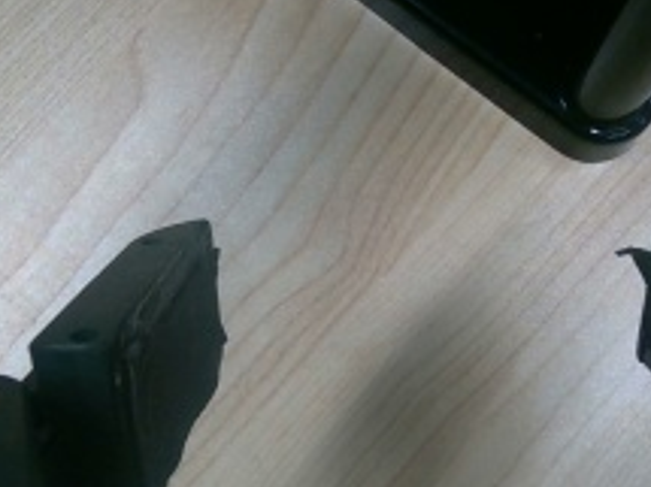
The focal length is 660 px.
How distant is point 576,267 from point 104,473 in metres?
0.113

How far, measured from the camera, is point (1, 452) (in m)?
0.065

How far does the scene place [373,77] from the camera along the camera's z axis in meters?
0.162

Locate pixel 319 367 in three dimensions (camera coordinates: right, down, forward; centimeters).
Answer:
(-0.1, 2.9, 15.1)

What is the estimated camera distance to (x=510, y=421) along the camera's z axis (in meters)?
0.144

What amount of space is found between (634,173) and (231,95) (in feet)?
0.324

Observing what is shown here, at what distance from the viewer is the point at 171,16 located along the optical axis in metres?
0.170

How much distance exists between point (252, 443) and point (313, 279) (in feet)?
0.131

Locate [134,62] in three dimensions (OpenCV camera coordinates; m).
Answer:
(-0.046, -0.045, 0.169)

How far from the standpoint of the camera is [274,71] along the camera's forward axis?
0.165 m

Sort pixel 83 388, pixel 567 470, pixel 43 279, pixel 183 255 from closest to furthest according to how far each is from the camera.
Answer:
pixel 83 388 → pixel 183 255 → pixel 567 470 → pixel 43 279

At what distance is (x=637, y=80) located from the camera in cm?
12.3

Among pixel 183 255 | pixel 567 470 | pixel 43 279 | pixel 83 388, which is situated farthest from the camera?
pixel 43 279

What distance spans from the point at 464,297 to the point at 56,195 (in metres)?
0.101

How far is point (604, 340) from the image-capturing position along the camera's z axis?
14.5 cm

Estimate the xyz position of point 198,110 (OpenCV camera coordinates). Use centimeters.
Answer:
(-3.0, -3.2, 16.5)

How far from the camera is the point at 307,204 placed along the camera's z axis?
0.519 ft

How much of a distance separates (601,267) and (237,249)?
8.5cm

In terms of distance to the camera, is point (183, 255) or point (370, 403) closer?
point (183, 255)

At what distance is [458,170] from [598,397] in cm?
6.2

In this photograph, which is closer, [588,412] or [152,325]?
[152,325]

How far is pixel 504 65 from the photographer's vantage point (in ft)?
0.486

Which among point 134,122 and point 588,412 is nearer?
point 588,412
